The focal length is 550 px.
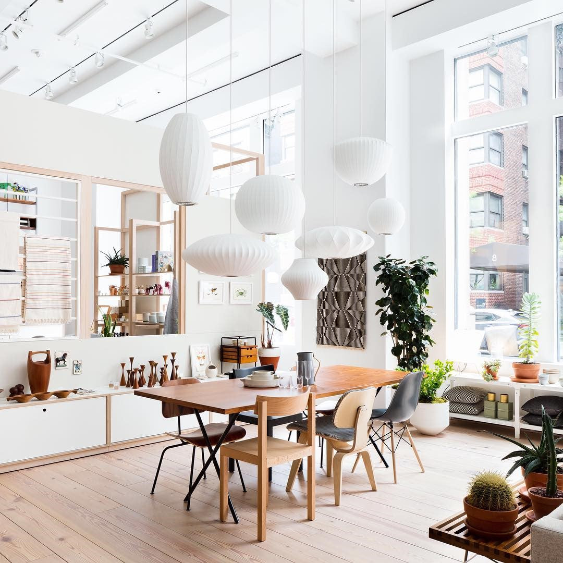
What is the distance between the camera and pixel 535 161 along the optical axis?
6043 millimetres

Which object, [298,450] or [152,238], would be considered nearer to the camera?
[298,450]

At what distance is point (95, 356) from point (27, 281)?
3.21ft

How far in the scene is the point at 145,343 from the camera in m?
5.89

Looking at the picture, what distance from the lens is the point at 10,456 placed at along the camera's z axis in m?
4.47

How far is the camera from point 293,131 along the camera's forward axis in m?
8.35

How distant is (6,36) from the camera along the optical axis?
6.87 metres

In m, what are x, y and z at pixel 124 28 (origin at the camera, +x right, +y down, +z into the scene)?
(-2.05, -3.30, 7.14)

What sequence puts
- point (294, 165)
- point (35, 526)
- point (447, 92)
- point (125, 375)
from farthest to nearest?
point (294, 165), point (447, 92), point (125, 375), point (35, 526)

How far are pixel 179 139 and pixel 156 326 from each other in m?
3.87

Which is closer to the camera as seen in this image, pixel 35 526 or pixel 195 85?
pixel 35 526

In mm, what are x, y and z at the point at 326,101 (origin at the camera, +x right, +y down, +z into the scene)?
(582, -2326, 7059)

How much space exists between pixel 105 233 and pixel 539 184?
6.00 metres

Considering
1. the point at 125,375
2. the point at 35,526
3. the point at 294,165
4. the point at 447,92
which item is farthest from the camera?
the point at 294,165

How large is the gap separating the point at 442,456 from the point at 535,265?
2453 millimetres

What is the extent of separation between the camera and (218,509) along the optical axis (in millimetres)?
3678

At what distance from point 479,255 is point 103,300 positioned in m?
4.89

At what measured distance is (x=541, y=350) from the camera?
233 inches

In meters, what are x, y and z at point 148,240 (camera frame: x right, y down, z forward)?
(-1.67, -0.51, 6.86)

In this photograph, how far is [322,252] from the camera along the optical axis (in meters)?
4.14

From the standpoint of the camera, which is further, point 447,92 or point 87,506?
point 447,92

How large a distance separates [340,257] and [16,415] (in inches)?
116

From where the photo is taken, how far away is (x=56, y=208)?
9547 mm
